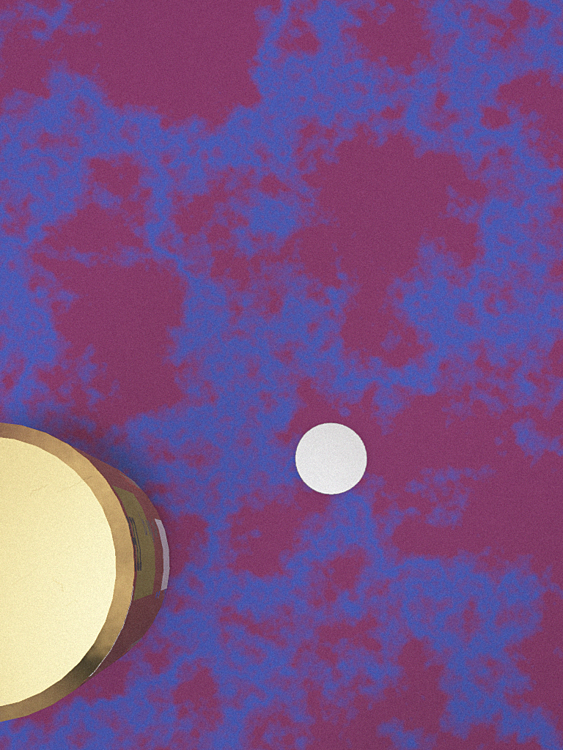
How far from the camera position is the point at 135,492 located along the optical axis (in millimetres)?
359

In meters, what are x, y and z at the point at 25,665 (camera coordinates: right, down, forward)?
(-0.062, 0.071, 0.287)

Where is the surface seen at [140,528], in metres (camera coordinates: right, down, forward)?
(-0.038, 0.042, 0.322)

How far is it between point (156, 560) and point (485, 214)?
170 millimetres

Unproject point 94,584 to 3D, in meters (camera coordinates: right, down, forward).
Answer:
(-0.046, 0.051, 0.290)

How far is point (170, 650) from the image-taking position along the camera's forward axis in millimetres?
396

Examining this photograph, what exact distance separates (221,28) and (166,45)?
0.069ft

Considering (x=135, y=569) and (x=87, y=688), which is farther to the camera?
(x=87, y=688)

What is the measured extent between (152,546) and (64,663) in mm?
60

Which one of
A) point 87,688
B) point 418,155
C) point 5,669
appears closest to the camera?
point 5,669

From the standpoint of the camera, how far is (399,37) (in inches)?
16.83

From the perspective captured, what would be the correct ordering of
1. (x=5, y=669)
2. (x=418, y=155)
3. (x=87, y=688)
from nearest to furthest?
1. (x=5, y=669)
2. (x=87, y=688)
3. (x=418, y=155)

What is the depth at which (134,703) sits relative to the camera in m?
0.393

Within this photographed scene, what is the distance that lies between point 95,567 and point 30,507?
22mm

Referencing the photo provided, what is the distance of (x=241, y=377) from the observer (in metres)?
0.409

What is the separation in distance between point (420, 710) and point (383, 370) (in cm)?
11.4

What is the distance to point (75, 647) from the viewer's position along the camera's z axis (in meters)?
0.288

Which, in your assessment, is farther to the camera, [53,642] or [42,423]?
[42,423]

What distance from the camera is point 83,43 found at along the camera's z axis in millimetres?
426

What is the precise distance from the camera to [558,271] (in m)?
0.415

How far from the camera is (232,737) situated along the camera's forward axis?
39.2 centimetres

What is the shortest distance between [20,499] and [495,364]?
18.5 cm

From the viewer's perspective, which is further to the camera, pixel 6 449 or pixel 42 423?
pixel 42 423
